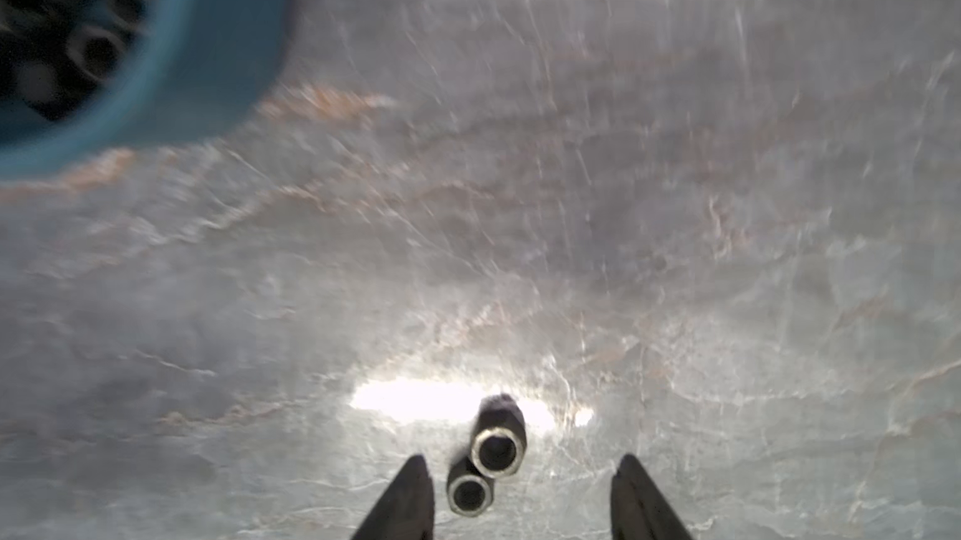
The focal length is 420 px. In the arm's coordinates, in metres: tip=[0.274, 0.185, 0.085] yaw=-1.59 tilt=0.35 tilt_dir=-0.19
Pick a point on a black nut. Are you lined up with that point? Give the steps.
Black nut: pixel (500, 435)
Spot straight below the gripper: (507, 359)
Gap right in the image ≈ -0.003 m
Gap up in the image ≈ -0.026 m
Image right, in the arm's axes = (cos(yaw), sin(yaw)) = (cos(-1.59), sin(-1.59)) = (-0.019, -1.000)
Image up, in the arm's axes = (-sin(yaw), cos(yaw)) = (1.000, -0.019)
Move = gap right × image right + gap up × image up = -0.003 × (-0.019, -1.000) + (-0.026) × (1.000, -0.019) = (-0.026, 0.003) m
Target = tip + move = (0.274, 0.185) + (-0.026, 0.003) = (0.248, 0.188) m
Length of the move = √((-0.026)² + 0.003²) = 0.026 m
Lined up (within 0.02 m)? 0.026 ≥ 0.02, so no
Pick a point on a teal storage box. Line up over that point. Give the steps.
Teal storage box: pixel (197, 69)
Spot straight below the gripper: (507, 359)
Gap right in the image ≈ -0.078 m
Gap up in the image ≈ 0.090 m
Image right, in the arm's axes = (cos(yaw), sin(yaw)) = (cos(-1.59), sin(-1.59)) = (-0.019, -1.000)
Image up, in the arm's axes = (-sin(yaw), cos(yaw)) = (1.000, -0.019)
Move = gap right × image right + gap up × image up = -0.078 × (-0.019, -1.000) + 0.090 × (1.000, -0.019) = (0.091, 0.076) m
Target = tip + move = (0.274, 0.185) + (0.091, 0.076) = (0.365, 0.261) m
Length of the move = √(0.091² + 0.076²) = 0.119 m
Already lined up (within 0.02 m)? 0.119 ≥ 0.02, so no
